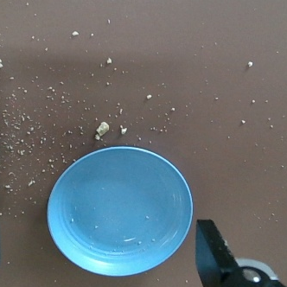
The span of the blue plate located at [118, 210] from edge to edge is 19.7 centimeters.
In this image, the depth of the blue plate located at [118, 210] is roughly 47.2 centimeters.
